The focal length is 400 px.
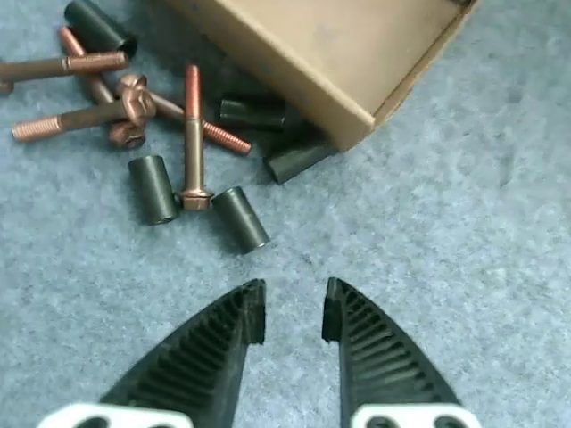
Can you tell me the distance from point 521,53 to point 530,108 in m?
0.04

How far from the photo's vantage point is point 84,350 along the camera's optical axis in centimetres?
20.8

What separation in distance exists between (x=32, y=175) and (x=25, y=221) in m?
0.02

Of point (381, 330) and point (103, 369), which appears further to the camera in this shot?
point (103, 369)

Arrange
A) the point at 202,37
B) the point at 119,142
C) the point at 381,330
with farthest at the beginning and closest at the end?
the point at 202,37 → the point at 119,142 → the point at 381,330

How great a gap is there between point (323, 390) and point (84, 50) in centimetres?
22.4

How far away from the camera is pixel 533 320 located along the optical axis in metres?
0.24

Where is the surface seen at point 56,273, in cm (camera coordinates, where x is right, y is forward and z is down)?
(-12.3, 20.8, 3.0)

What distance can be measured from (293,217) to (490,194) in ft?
0.40

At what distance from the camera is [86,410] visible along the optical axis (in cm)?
7.2

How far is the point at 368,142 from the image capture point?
9.34 inches

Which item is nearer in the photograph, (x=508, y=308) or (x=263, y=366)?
(x=263, y=366)

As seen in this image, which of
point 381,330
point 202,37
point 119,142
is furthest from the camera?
point 202,37

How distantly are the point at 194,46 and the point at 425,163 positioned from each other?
149 millimetres

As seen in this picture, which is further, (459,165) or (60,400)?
(459,165)

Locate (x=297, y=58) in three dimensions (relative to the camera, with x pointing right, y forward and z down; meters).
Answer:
(0.001, 0.181, -0.070)

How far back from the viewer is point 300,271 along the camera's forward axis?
0.739 feet

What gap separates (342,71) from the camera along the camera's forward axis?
9.34 inches

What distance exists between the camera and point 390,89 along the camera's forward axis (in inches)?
9.48

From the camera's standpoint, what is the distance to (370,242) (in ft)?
0.76

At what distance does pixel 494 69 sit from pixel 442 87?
37 mm

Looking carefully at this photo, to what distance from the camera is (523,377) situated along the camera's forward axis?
23.8cm

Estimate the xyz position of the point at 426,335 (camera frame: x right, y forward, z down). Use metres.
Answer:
(0.075, 0.232, 0.070)
